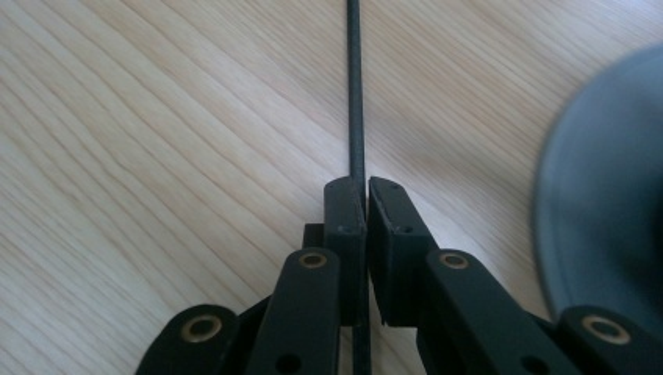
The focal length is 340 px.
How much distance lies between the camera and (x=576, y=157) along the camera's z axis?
0.114 meters

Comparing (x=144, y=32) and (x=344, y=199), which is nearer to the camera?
(x=344, y=199)

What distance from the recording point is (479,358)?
0.048 meters

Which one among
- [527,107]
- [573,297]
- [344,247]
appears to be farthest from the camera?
[527,107]

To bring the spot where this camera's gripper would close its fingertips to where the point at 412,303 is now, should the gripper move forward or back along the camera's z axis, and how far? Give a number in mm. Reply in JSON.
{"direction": "back", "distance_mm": 38}

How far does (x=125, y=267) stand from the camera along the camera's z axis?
10.9cm

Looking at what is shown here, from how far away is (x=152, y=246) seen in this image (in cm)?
11.1

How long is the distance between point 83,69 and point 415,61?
0.126 metres

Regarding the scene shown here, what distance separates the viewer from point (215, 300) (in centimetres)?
10.7

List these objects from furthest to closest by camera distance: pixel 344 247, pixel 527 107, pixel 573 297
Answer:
pixel 527 107
pixel 573 297
pixel 344 247

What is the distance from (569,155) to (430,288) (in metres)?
0.085

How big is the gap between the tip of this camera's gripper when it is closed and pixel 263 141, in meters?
0.041

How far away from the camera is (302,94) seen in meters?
0.125

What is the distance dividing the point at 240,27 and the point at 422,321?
0.402 feet

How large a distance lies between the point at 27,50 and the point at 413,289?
16.4cm

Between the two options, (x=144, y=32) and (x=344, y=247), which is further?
(x=144, y=32)

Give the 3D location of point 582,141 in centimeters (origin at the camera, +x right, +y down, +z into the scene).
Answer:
(8.6, -1.6, 11.6)

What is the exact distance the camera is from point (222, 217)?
113 mm

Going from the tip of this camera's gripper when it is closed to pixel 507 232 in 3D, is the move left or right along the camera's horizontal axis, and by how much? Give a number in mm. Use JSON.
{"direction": "right", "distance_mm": 50}

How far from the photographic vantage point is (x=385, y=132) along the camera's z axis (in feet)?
0.399

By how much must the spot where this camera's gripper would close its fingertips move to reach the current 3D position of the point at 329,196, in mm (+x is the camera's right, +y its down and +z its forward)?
(-9, -4, -24)

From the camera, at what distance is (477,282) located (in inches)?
2.47

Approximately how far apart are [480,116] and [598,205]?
0.156 feet

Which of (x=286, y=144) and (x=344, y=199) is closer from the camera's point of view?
(x=344, y=199)

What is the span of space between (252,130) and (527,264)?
0.338 ft

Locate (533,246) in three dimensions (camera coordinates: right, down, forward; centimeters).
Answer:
(6.6, 1.9, 11.0)

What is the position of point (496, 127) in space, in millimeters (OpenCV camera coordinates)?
(60, -21, 122)
